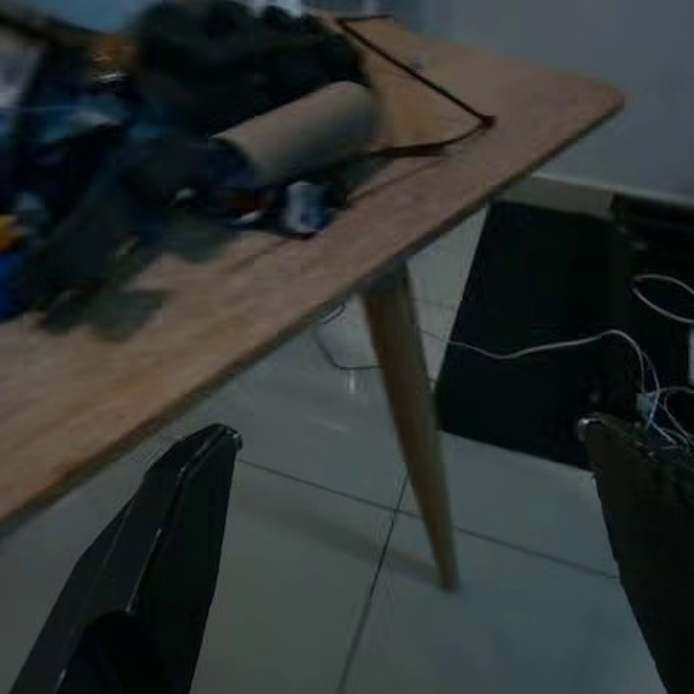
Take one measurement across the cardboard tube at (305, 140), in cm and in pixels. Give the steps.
Real size: about 3.0 cm
Opposite edges: (289, 104), (317, 168)
Size in the image = sqrt((317 - 289)^2 + (168 - 104)^2) = 70 px
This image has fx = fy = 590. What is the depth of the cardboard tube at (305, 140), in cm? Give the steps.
Depth = focal length * real size / size in the image = 590 * 3.0 / 70 = 25.3 cm
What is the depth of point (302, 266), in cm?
23.4
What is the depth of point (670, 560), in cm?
8.0
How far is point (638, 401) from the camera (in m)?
1.078
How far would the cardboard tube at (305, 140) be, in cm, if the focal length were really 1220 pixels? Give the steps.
Depth = focal length * real size / size in the image = 1220 * 3.0 / 70 = 52.3 cm
